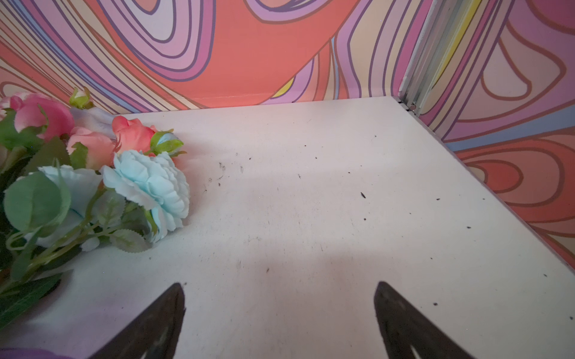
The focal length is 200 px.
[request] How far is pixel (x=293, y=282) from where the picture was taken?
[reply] 16.4 cm.
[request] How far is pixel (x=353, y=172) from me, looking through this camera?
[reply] 24.8 cm.
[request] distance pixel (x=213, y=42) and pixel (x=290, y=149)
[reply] 22.5 cm.
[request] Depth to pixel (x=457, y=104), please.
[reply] 32.4 cm.
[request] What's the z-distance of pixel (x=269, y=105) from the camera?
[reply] 37.5 cm.
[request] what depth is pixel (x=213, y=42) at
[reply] 34.0 cm.
